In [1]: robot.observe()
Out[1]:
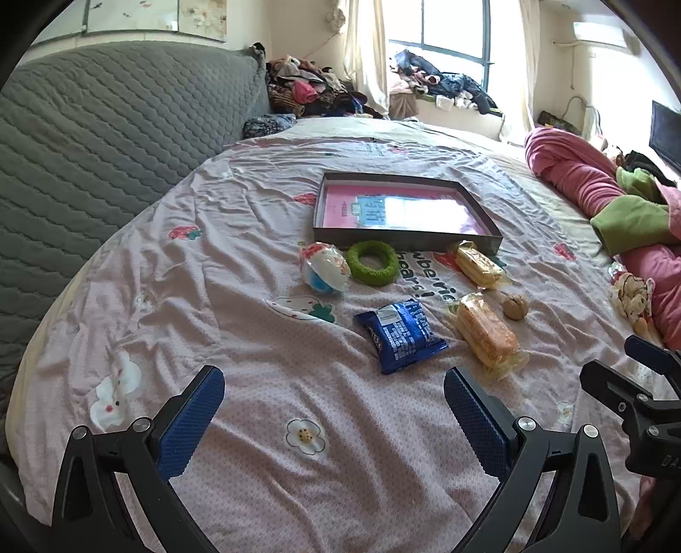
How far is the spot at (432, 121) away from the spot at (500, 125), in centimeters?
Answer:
Approx. 88.5 centimetres
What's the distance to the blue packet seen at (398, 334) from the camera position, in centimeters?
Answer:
Approx. 23.8 centimetres
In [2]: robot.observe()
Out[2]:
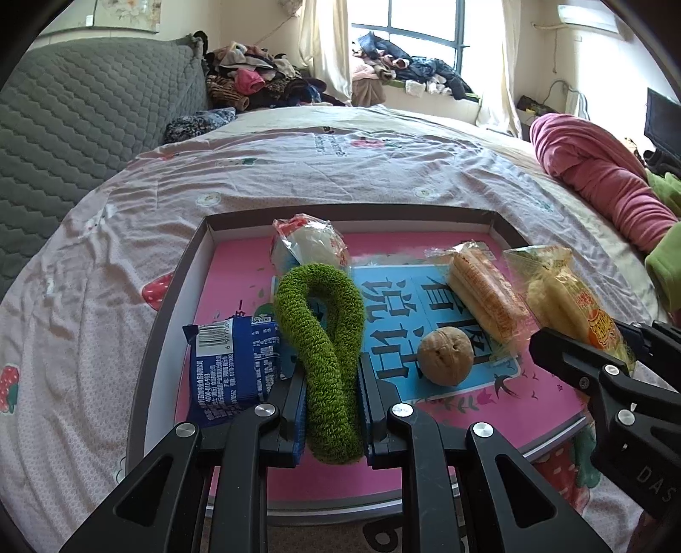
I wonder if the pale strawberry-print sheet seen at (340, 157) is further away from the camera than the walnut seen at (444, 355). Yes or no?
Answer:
Yes
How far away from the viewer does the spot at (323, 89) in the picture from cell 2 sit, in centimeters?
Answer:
Approx. 154.0 centimetres
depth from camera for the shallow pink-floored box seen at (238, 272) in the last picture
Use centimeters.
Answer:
Approx. 20.9 centimetres
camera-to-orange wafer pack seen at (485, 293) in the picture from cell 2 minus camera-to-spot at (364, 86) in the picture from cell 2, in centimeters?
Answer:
Approx. -165.6 centimetres
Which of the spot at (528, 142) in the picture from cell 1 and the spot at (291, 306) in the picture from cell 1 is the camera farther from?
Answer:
The spot at (528, 142) in the picture from cell 1
